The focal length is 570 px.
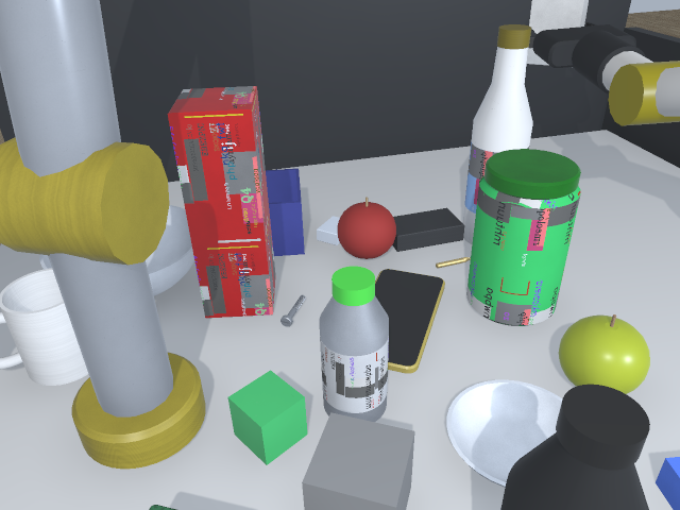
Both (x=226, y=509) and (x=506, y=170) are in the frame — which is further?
(x=506, y=170)

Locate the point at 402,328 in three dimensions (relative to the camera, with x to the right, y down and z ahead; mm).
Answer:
(56, 67, 521)

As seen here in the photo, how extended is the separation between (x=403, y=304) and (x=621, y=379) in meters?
0.198

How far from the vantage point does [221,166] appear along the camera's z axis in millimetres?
471

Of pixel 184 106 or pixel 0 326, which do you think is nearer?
pixel 184 106

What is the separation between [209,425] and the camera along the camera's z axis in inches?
17.30

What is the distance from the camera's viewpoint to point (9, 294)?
0.470m

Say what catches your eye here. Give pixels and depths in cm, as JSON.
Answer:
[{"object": "block", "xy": [359, 466], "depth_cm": 33.9}, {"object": "box", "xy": [225, 198], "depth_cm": 48.6}, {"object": "phone", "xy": [408, 315], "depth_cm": 53.8}]

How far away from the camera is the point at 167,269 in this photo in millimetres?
536

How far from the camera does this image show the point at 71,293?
348mm

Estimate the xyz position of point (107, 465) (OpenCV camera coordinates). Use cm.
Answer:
(-16.6, 15.0, 40.3)

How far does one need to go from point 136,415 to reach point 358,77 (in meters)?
0.614

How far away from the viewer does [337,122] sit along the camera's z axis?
881 millimetres

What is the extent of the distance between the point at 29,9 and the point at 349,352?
273 mm

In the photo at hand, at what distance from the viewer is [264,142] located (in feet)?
2.854

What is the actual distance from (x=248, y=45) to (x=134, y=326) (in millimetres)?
541

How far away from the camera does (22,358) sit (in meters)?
0.472

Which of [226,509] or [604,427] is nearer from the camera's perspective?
[604,427]
